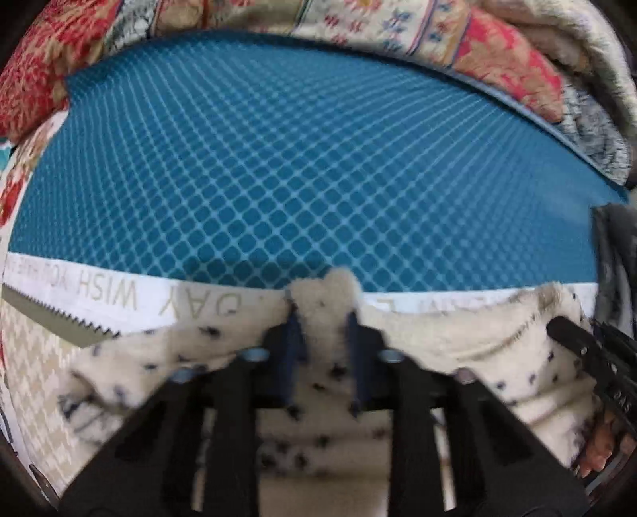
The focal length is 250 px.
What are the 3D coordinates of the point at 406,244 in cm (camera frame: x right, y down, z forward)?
(6.1, -0.6, 17.1)

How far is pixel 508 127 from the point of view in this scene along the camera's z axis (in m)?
0.221

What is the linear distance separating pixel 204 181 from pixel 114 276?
3.91 inches

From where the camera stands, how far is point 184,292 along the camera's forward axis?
0.136 meters

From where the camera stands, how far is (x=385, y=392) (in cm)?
7.3

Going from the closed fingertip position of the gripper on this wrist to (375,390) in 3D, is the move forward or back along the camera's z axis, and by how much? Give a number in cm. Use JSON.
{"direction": "back", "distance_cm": 5.5}

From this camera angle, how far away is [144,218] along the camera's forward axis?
146mm

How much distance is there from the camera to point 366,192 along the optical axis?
179 mm

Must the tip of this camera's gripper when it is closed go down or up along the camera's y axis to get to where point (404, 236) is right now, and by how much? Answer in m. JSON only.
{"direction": "up", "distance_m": 0.047}

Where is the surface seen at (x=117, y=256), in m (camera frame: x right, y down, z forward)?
(-0.150, 0.003, 0.134)

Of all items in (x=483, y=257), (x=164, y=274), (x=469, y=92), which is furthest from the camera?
(x=469, y=92)

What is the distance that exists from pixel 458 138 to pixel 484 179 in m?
0.050

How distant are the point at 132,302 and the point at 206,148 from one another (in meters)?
0.128

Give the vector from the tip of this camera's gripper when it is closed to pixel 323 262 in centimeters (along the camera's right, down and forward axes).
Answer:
(0.1, -2.8, 2.7)

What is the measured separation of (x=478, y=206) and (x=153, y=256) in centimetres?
26.4

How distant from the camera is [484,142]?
20.8 cm

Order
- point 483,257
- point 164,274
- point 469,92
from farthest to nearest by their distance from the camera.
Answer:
point 469,92, point 483,257, point 164,274

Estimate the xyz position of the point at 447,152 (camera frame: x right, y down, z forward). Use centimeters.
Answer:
(11.9, -9.6, 19.8)

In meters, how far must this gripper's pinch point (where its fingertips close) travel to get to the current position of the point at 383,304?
0.045

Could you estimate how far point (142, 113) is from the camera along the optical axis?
0.540 feet

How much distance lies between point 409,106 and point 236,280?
227 mm

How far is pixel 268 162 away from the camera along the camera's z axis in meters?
0.172

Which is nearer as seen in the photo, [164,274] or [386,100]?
[164,274]

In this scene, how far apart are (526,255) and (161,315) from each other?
12.23 inches

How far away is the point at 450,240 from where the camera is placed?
0.576ft

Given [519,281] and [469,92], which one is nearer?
[519,281]

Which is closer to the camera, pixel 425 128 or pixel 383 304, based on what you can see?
pixel 383 304
